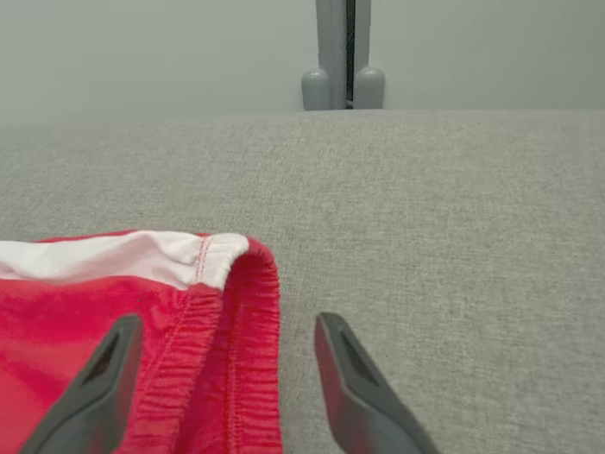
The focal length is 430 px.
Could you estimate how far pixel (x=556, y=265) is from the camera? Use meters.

0.195 meters

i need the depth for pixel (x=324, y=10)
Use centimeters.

57.1 centimeters

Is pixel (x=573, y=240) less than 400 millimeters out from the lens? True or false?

true

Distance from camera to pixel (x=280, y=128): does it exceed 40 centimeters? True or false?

false

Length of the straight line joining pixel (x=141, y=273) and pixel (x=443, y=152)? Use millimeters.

187 millimeters

